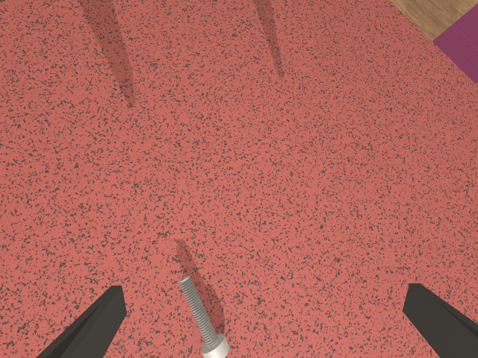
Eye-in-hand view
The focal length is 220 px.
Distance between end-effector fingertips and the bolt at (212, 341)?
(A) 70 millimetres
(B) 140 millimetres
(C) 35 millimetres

A

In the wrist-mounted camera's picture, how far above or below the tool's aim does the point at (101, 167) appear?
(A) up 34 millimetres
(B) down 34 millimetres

A

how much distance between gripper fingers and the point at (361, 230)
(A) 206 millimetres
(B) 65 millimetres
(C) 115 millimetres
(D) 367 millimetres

C

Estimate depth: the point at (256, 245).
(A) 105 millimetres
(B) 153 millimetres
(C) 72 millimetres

B

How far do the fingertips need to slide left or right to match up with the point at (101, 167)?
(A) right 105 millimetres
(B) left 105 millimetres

B

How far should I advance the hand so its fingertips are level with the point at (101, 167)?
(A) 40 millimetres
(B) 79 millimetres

B

